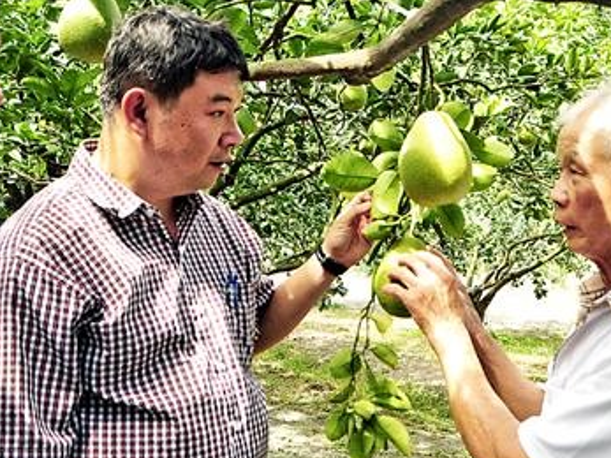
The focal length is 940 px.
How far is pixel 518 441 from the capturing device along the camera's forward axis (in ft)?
5.19

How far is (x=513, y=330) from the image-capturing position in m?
17.7

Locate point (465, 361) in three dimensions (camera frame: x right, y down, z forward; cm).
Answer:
(29, 24, 169)

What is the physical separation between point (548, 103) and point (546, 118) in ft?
3.55

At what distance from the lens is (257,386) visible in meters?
1.92

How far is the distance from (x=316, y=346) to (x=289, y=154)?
7.60 metres

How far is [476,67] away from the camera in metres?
4.49

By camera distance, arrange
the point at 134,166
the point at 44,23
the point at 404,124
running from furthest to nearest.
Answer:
the point at 44,23
the point at 404,124
the point at 134,166

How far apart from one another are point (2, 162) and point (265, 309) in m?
2.93

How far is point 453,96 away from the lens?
264 centimetres

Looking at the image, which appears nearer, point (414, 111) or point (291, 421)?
point (414, 111)

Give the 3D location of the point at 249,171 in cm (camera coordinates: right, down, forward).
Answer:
(-42, -43, 700)

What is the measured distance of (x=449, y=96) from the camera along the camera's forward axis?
2446 mm

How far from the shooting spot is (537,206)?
781 cm

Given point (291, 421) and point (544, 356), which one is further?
point (544, 356)

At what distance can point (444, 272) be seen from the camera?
70.2 inches

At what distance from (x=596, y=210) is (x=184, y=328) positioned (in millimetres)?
783

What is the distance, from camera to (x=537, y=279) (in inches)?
563

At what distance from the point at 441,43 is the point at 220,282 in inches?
101

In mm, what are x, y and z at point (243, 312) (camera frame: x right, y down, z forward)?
(-129, 175, 1976)

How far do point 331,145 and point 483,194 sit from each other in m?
4.85

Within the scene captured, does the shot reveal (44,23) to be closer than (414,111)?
No

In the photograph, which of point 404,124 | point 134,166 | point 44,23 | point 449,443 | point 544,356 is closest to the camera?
point 134,166
